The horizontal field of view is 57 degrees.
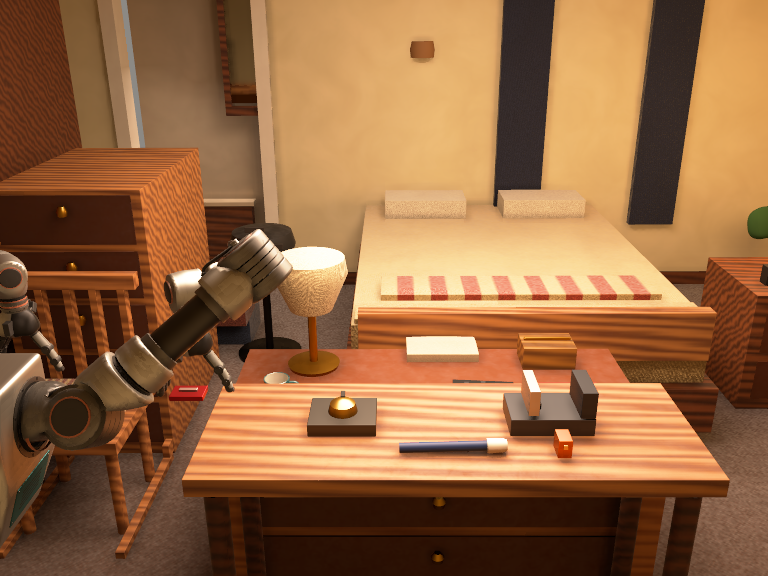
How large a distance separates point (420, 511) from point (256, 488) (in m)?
0.761

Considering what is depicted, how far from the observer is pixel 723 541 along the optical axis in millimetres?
2646

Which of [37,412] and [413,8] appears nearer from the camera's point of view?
[37,412]

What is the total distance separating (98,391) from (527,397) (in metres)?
1.114

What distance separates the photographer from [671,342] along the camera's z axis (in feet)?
9.809

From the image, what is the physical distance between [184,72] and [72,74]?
70.2cm

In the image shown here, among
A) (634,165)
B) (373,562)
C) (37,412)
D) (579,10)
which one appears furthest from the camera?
(634,165)

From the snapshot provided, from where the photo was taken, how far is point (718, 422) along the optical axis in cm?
340.1

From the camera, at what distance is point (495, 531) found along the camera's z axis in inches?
91.92

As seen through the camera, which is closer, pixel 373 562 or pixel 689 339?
pixel 373 562

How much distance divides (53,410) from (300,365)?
1613 mm

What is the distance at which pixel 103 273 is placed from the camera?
2.730m

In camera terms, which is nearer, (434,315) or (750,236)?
(434,315)

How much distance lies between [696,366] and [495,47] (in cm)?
244.1

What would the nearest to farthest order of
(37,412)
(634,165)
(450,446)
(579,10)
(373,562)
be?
(37,412), (450,446), (373,562), (579,10), (634,165)

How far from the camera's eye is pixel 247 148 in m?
4.994

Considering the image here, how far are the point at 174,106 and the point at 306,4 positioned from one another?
3.839ft

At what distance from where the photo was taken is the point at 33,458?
3.873 ft

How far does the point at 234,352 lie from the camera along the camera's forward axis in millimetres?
4128

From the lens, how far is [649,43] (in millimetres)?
4504

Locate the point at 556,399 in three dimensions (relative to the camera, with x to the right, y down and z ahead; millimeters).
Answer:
(468, 303, 1940)

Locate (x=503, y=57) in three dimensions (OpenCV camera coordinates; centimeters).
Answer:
(75.6, -145.8, 451.9)

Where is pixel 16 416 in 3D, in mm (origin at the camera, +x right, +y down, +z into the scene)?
(-578, 202, 1123)
